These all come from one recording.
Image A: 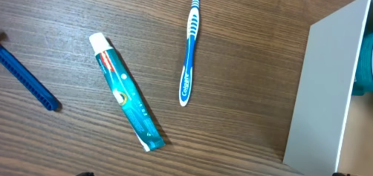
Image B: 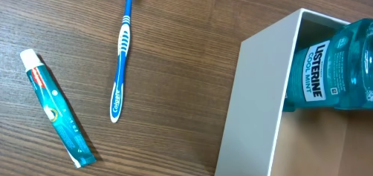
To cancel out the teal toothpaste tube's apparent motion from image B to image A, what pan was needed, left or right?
right

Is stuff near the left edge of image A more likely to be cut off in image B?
yes

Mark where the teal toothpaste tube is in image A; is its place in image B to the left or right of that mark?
left

